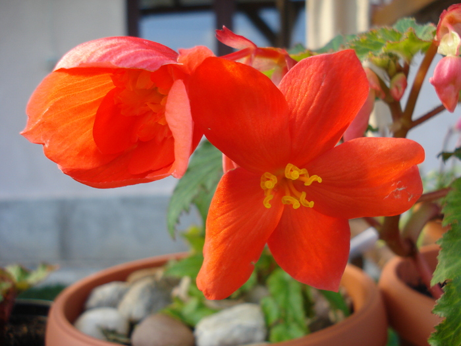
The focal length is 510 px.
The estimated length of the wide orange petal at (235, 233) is 4.1 centimeters.
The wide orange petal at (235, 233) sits 16.4 centimeters from the camera.
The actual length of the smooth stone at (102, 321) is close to 3.4 centimeters.
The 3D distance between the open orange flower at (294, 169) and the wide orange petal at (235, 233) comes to 2.9 centimeters.
